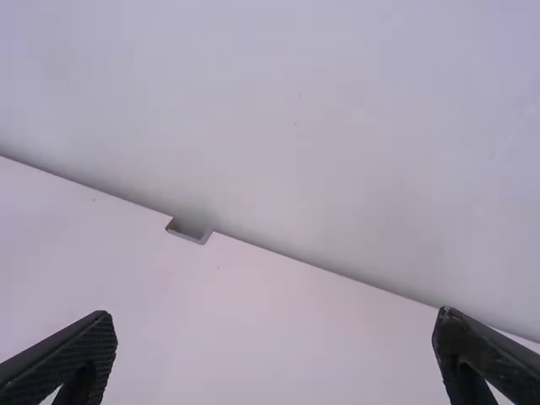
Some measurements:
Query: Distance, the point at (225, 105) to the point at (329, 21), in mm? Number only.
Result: 148
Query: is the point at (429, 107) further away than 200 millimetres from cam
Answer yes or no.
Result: yes
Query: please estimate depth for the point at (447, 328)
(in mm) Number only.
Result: 87
